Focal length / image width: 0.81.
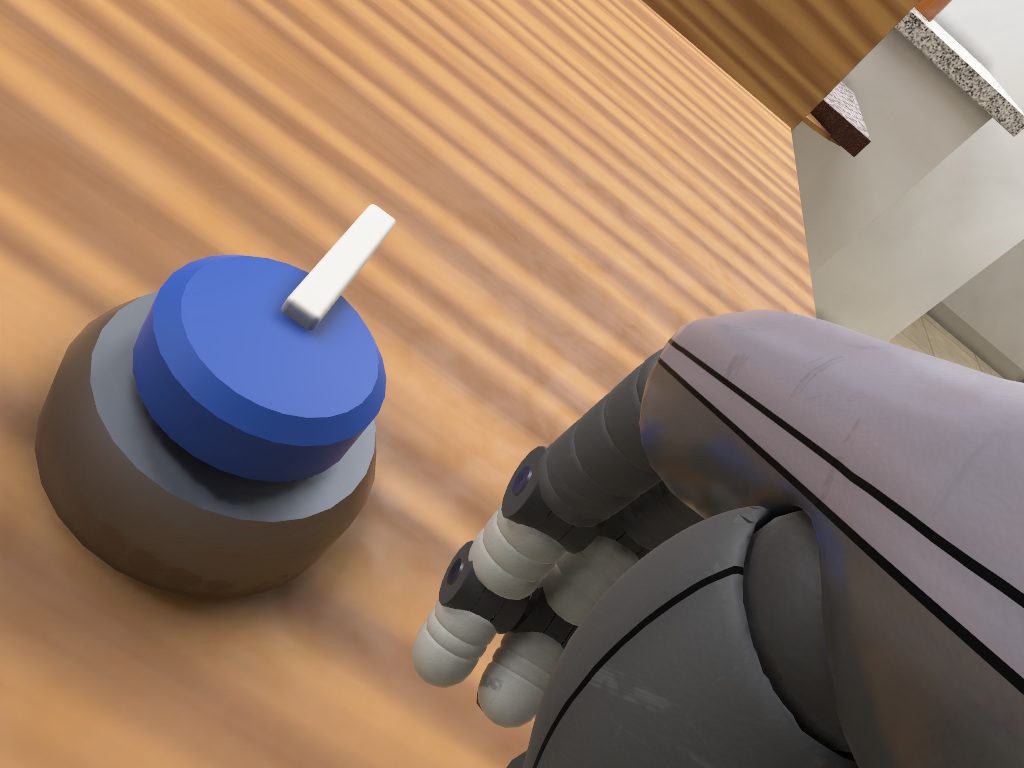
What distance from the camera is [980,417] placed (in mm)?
65

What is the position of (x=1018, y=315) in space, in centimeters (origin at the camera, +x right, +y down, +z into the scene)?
(241.7, -32.7, 397.1)

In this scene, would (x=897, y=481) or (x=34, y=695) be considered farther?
(x=34, y=695)

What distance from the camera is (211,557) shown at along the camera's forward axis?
24.9 cm

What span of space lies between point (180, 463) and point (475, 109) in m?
0.432

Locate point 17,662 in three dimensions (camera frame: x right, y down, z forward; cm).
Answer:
(-13.4, 7.6, 22.6)

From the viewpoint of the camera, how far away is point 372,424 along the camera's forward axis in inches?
11.93

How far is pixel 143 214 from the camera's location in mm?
354

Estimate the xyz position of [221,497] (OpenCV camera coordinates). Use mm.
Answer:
(-87, 34, 249)

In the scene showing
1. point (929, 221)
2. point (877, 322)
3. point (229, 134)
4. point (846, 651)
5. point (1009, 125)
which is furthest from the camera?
point (877, 322)

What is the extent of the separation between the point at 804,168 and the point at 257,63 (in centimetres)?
219.5

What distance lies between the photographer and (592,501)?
147 mm

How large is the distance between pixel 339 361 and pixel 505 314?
0.213m

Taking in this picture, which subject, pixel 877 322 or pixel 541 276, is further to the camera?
pixel 877 322

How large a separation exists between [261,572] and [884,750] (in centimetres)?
23.4

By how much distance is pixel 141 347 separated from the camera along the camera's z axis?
24.5 centimetres

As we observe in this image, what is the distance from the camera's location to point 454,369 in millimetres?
412

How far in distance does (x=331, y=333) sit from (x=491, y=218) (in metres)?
0.275

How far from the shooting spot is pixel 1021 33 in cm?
246.8

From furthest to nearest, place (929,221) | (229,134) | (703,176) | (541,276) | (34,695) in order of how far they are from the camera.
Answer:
(929,221), (703,176), (541,276), (229,134), (34,695)

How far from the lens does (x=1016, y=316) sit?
13.044 feet

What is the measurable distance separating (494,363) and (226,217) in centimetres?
14.8

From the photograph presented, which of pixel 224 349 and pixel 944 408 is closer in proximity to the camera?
pixel 944 408
